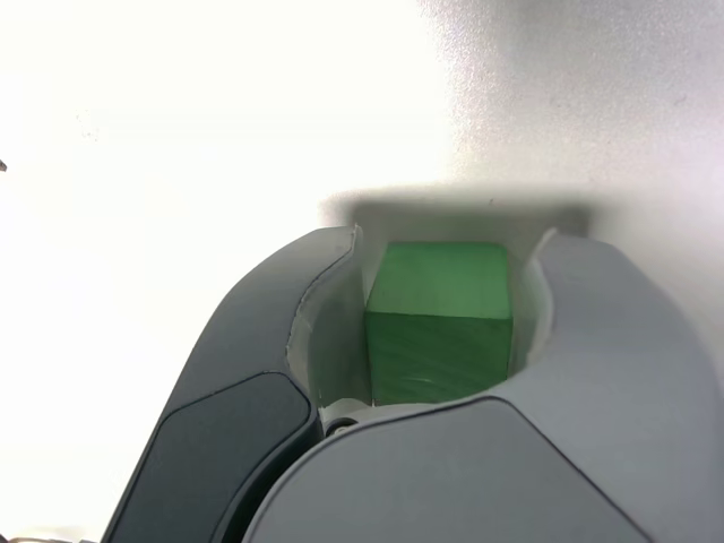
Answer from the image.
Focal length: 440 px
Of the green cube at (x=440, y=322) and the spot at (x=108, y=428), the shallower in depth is the green cube at (x=440, y=322).
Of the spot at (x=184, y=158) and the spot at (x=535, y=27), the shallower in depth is the spot at (x=535, y=27).
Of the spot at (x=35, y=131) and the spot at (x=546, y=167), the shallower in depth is the spot at (x=546, y=167).
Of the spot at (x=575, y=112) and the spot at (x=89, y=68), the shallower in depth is the spot at (x=575, y=112).
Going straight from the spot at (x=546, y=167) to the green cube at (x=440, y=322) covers 5.8 centimeters.
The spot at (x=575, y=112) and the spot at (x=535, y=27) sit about 2.5 centimeters from each other.
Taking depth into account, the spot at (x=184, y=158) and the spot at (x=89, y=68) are 4.0 centimeters apart.
